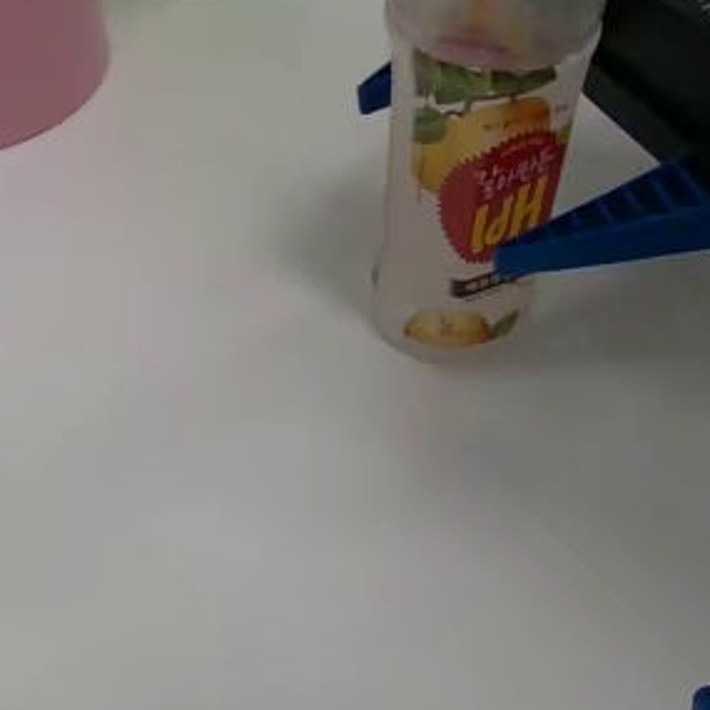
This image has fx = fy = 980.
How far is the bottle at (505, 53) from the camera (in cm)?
29.4
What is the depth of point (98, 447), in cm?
37.8
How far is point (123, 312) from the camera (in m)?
0.42
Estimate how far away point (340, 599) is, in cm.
33.9
